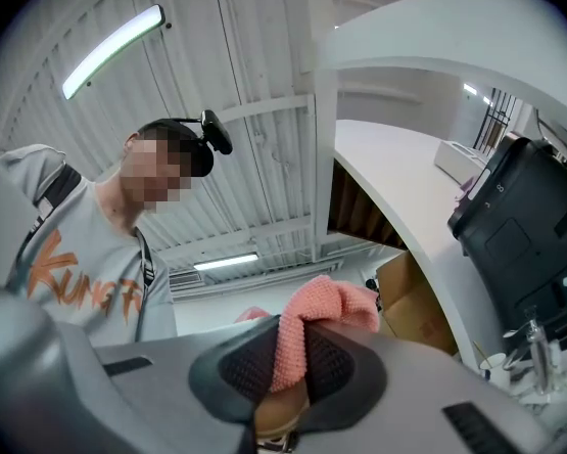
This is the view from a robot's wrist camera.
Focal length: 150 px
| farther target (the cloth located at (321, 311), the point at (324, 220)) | the point at (324, 220) |
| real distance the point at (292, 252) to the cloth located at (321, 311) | 3.23 m |
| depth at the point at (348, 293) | 0.10 m |
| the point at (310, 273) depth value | 3.48 m |
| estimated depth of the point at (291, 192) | 2.21 m |
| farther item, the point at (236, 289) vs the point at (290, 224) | the point at (236, 289) |
